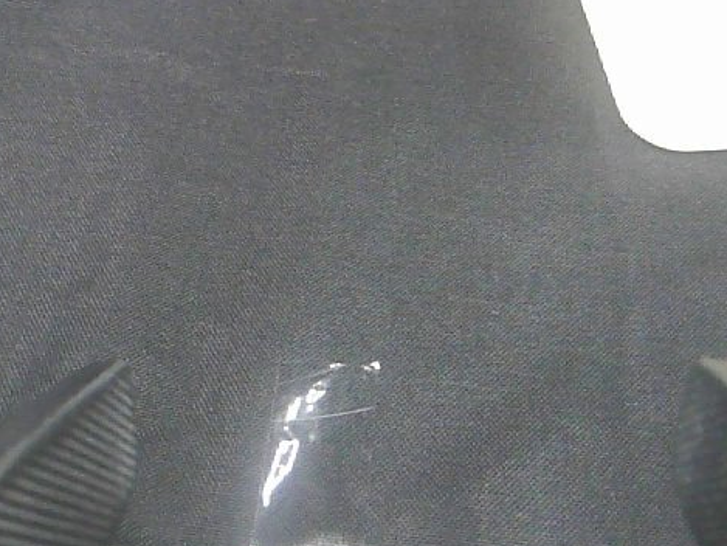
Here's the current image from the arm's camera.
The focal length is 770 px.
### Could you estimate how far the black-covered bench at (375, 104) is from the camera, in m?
0.429 m.

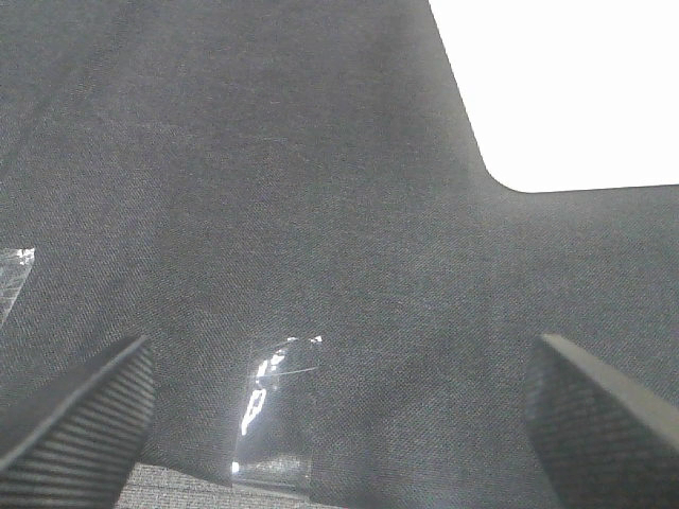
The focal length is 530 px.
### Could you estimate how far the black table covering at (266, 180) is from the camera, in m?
0.421 m.

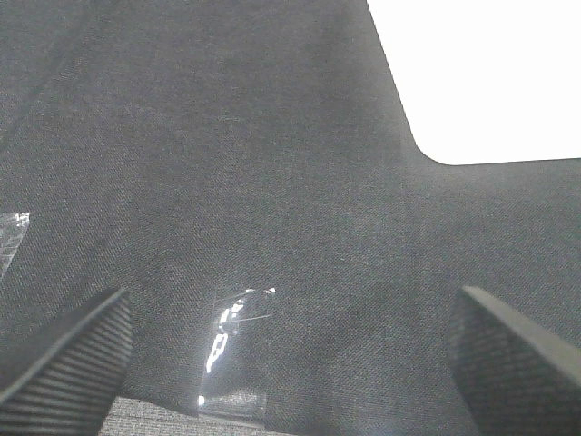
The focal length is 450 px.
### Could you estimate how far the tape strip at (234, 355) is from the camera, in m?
0.323 m.

